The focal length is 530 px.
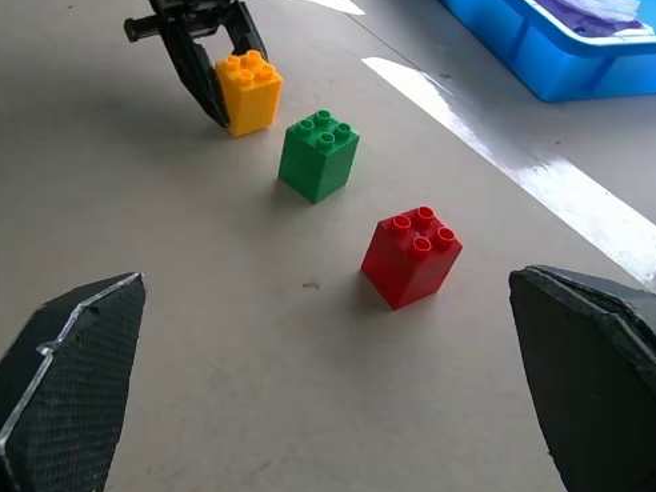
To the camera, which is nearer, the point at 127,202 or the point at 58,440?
the point at 58,440

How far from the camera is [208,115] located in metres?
0.316

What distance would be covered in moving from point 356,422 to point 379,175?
160mm

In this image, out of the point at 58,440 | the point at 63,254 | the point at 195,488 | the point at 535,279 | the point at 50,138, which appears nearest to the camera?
the point at 58,440

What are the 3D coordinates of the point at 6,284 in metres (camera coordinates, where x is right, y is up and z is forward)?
(-0.147, -0.018, 0.228)

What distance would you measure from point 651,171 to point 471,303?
212 millimetres

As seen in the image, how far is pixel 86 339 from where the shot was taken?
0.074 m

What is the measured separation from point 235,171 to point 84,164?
0.086 meters

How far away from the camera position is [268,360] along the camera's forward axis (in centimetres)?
23.2

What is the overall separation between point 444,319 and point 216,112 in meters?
0.177

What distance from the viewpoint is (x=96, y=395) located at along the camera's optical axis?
0.250 ft

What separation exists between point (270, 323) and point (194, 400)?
5.0cm

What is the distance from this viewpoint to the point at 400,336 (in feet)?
0.831

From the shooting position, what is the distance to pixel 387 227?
25.1 centimetres

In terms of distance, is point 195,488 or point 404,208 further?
point 404,208

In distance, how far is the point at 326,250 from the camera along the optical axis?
281 mm

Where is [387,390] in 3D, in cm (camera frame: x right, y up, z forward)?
(2.6, -6.3, 23.3)

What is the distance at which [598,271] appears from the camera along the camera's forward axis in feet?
1.009

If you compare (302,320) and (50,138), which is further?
(50,138)

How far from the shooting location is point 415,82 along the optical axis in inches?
16.17

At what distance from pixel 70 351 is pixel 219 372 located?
0.525 ft

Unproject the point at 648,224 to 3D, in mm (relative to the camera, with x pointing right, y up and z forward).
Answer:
(202, 14, 346)

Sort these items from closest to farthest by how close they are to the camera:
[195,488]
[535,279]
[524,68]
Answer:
[535,279], [195,488], [524,68]
